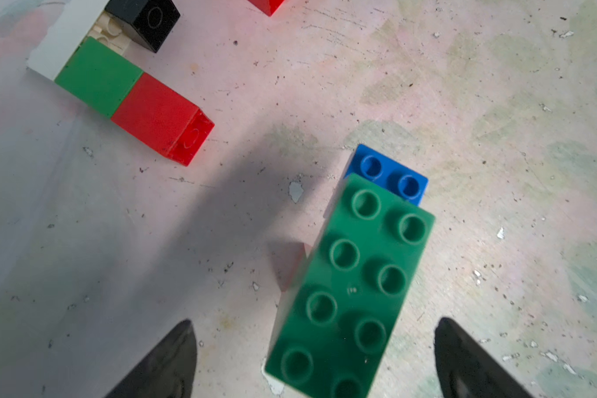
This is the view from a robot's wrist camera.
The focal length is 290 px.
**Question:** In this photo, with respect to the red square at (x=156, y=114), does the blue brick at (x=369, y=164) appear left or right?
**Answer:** right

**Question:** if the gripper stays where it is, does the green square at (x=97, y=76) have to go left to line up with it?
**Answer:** no

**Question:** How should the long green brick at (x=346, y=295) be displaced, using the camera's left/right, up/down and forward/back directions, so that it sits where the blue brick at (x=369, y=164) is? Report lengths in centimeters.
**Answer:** right: 1.1 centimeters, then up: 3.6 centimeters, then forward: 2.0 centimeters

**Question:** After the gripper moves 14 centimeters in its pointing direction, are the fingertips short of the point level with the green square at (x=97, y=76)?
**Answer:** no

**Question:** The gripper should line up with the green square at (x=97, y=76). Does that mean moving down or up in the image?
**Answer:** up

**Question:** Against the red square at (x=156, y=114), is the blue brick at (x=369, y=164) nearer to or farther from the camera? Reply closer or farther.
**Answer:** closer

